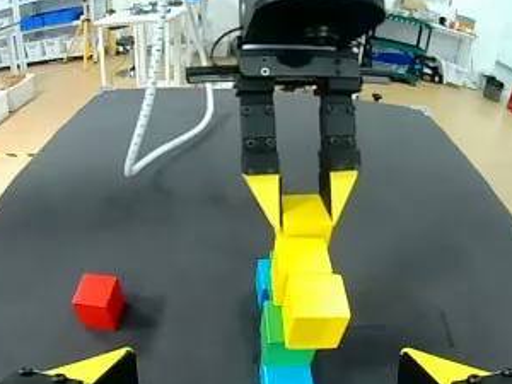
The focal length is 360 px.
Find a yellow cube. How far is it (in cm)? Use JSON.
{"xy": [316, 304], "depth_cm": 18.0}
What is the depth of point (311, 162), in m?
0.467
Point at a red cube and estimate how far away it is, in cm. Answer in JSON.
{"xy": [96, 301], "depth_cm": 23.3}
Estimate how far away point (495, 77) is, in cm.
402.8
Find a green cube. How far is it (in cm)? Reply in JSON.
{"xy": [275, 355], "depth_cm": 20.4}
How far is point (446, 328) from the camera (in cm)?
27.9
